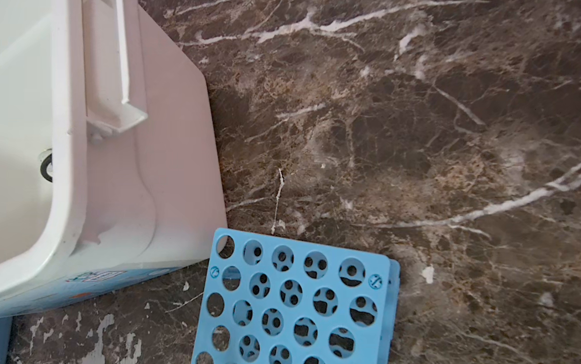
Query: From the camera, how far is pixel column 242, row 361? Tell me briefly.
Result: The camera is separated from pixel column 242, row 361 by 8.5in.
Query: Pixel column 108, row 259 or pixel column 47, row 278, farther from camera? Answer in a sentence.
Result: Depth comparison of pixel column 108, row 259 and pixel column 47, row 278: the farther is pixel column 108, row 259.
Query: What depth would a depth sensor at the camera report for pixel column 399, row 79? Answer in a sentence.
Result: Relative to the camera, pixel column 399, row 79 sits at a depth of 11.1in.
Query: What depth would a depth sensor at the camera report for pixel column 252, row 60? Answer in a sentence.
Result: The image puts pixel column 252, row 60 at a depth of 13.7in.
